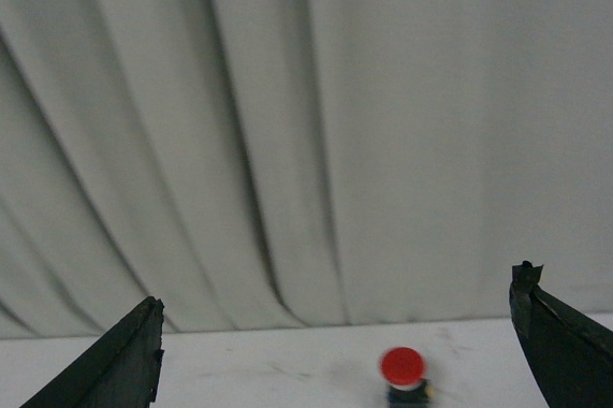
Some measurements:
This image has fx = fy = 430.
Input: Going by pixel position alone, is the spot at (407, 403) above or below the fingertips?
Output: Below.
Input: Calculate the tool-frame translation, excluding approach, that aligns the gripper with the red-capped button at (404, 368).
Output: 9.1 cm right, 22.6 cm down.
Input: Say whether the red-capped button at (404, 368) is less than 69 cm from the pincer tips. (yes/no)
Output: Yes.
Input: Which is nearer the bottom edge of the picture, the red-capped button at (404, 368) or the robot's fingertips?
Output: The red-capped button at (404, 368).
